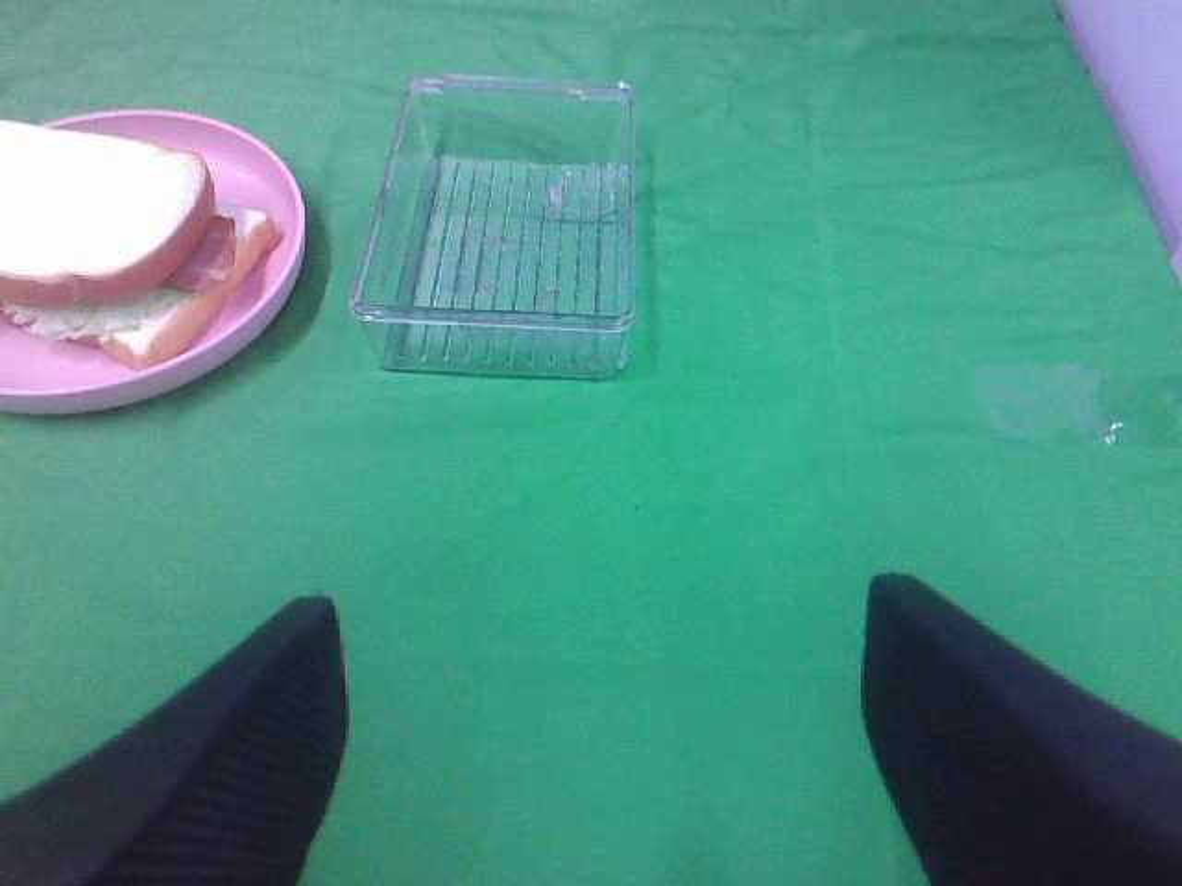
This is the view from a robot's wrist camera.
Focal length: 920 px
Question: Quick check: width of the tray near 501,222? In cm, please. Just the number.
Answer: 14.5

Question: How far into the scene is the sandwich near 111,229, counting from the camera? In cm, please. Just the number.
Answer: 43.9

